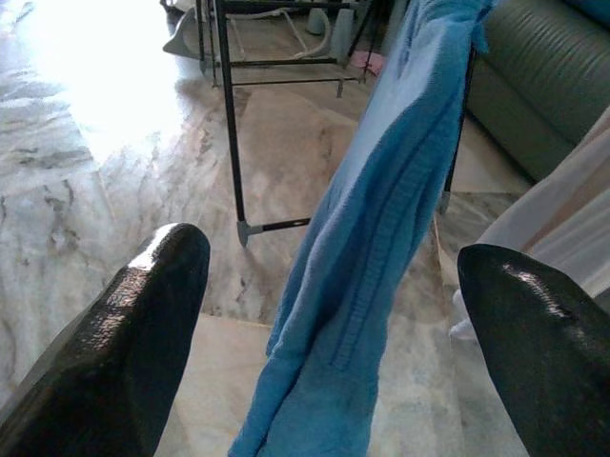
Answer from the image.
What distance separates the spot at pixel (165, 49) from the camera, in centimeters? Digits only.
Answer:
128.1
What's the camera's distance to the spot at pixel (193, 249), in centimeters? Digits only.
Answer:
8.8
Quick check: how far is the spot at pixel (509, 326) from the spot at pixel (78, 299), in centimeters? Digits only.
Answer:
84.5
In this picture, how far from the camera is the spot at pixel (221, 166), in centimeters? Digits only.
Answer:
102.9
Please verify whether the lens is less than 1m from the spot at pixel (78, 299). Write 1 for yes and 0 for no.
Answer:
1
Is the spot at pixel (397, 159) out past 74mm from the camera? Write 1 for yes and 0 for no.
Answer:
1
